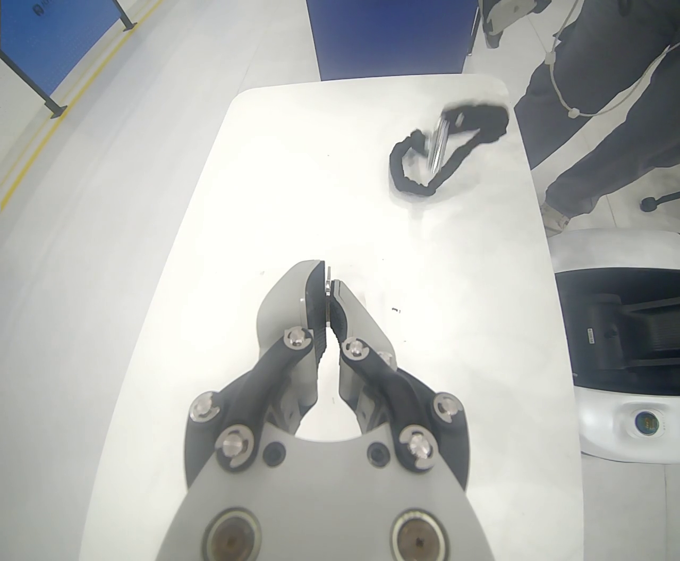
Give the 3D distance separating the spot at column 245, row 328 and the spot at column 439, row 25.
It comes to 803 mm.
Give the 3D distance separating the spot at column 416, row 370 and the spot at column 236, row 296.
It comes to 278 mm.
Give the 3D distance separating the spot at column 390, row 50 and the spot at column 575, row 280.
It comes to 776 mm.
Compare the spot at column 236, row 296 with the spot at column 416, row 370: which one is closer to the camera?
The spot at column 416, row 370.
